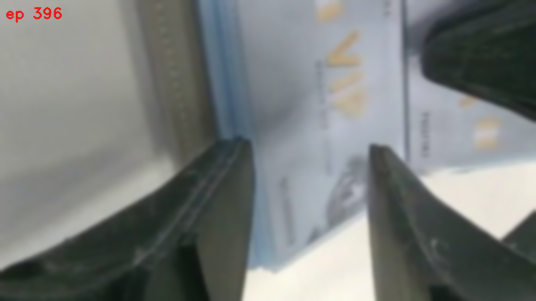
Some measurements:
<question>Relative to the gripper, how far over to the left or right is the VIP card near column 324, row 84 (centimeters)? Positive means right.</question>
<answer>+0.3</answer>
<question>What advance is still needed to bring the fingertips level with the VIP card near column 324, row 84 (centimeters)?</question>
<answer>3.0</answer>
